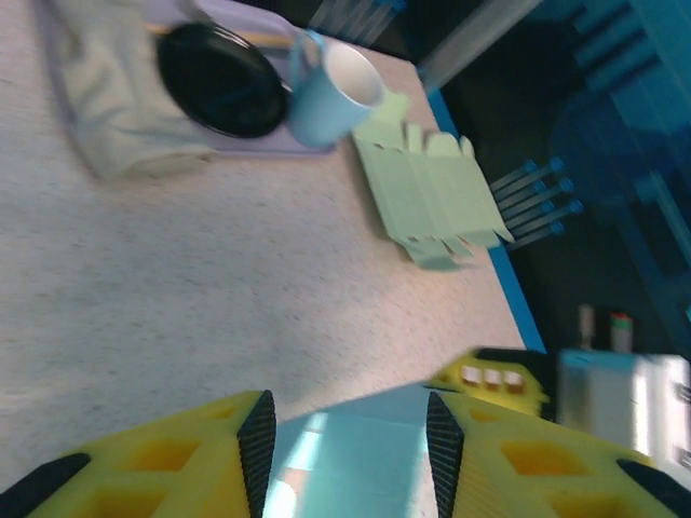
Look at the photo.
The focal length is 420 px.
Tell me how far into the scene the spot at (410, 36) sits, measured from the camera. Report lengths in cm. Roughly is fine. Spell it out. seventy-one centimetres
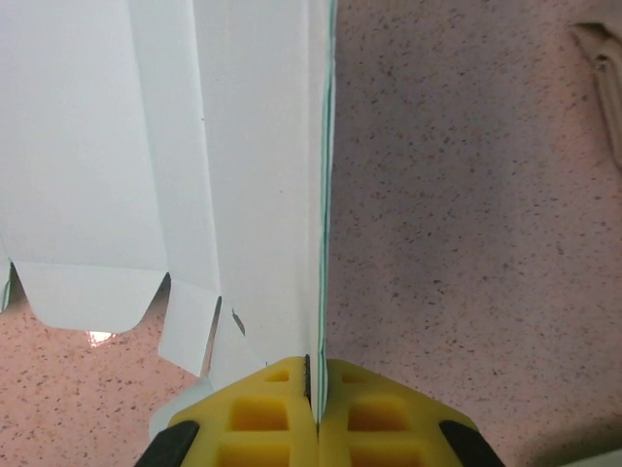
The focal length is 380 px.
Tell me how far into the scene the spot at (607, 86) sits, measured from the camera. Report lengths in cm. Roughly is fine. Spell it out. twenty-four centimetres
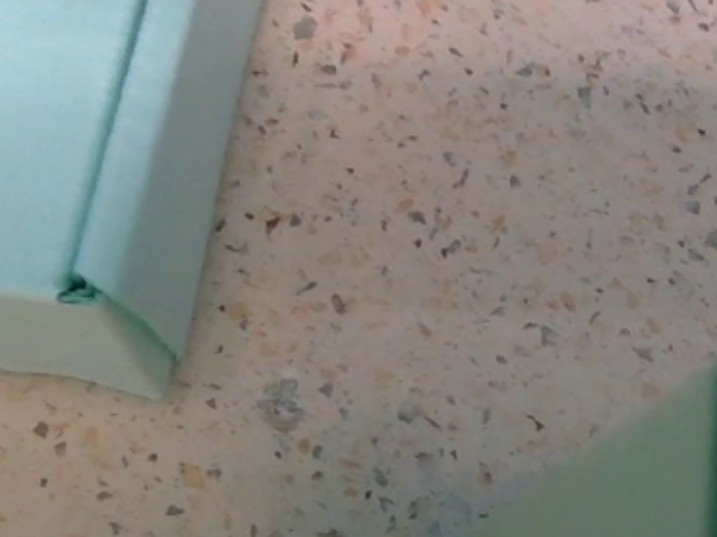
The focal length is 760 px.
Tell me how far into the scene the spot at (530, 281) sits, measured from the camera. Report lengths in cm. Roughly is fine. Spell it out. thirteen centimetres
